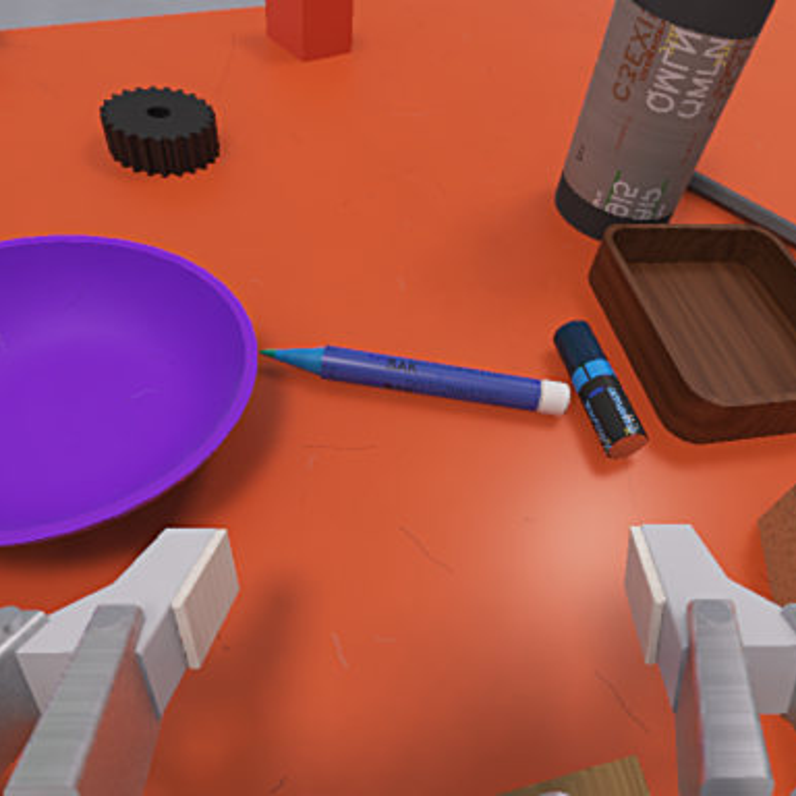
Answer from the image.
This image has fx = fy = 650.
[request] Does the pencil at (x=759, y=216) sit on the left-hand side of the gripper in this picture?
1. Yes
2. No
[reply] 2
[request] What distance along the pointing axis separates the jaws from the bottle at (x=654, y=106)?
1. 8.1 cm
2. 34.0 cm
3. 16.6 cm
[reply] 3
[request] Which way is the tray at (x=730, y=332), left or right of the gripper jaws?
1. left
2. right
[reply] 2
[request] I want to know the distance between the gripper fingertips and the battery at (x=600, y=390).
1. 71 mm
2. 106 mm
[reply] 2
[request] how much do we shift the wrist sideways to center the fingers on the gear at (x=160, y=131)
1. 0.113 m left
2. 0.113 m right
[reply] 1
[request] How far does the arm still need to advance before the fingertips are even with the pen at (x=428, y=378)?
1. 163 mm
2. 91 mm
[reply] 2
